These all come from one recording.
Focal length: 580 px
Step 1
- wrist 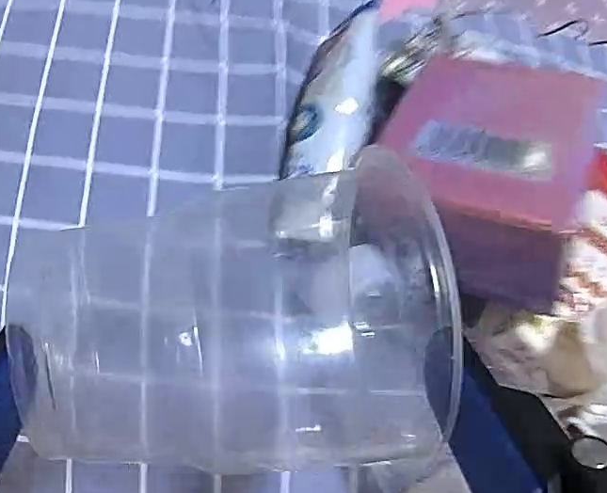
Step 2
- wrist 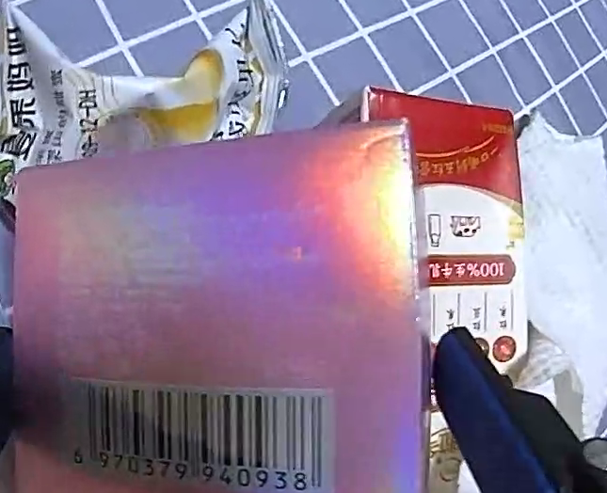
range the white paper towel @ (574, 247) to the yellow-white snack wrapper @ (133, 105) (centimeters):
14.9
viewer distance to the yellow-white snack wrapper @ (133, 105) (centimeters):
11.9
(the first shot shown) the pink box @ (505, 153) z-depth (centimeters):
18.6
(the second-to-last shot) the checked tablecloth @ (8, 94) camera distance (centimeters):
21.4
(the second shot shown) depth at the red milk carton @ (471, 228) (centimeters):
15.4
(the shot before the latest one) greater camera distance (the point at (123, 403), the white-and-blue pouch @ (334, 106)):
white-and-blue pouch @ (334, 106)
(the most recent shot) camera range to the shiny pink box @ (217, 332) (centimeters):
9.0
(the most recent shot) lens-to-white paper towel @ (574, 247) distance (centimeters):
18.4
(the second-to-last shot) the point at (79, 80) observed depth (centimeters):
22.6
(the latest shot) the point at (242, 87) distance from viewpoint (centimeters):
13.9
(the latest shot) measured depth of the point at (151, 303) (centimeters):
9.3
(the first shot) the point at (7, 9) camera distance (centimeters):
22.5
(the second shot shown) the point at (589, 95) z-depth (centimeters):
23.5
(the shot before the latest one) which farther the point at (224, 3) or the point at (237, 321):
point at (224, 3)
